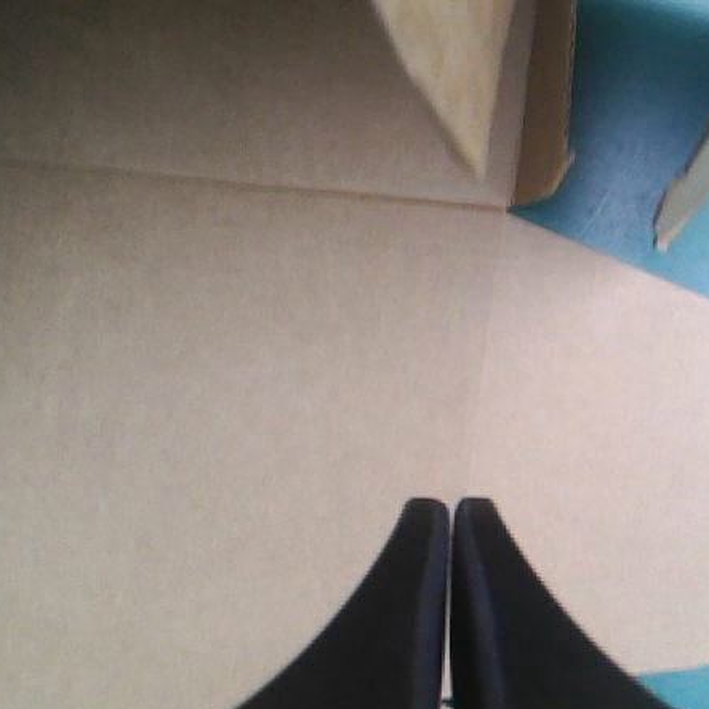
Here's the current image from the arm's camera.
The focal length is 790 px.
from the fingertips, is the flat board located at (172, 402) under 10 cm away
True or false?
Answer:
false
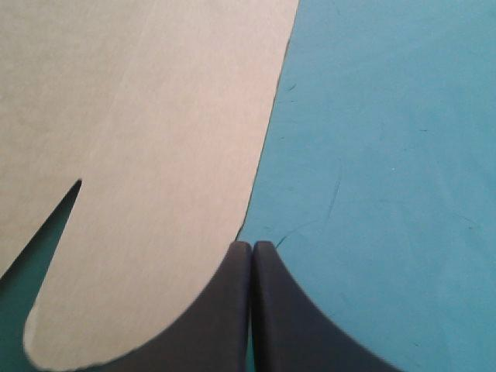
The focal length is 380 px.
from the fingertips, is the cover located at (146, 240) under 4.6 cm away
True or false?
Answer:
false
